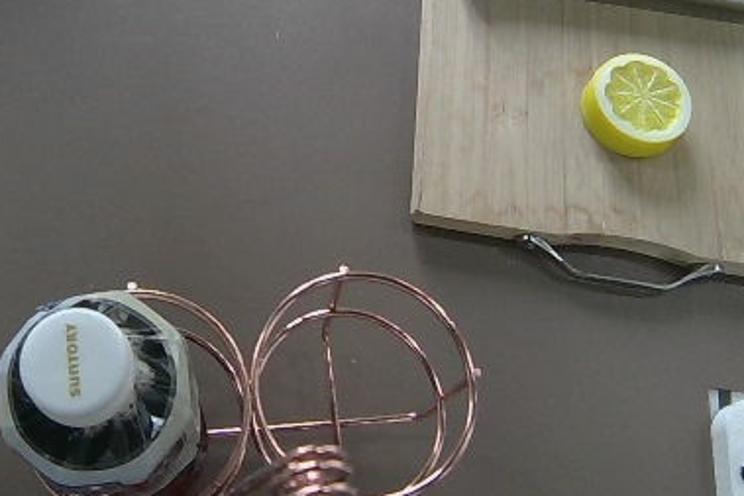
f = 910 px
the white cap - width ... 36 mm.
